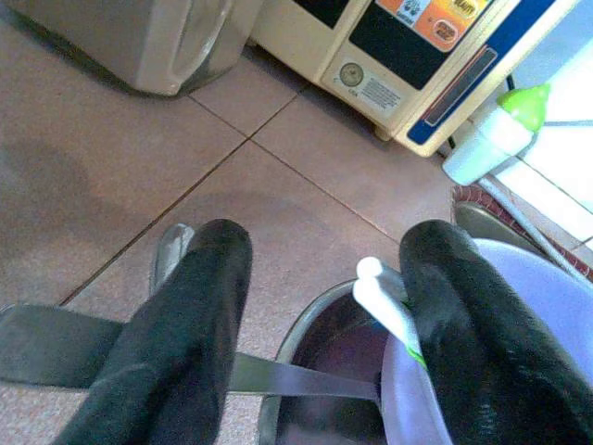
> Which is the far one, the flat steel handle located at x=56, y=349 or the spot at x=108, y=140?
spot at x=108, y=140
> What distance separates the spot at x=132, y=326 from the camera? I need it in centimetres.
6.7
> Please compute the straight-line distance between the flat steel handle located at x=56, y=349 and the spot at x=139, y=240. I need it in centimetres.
10.6
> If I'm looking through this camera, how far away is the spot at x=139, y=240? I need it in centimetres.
16.5
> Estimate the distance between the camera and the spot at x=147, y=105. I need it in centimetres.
22.3
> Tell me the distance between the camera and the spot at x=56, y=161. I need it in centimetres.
16.9
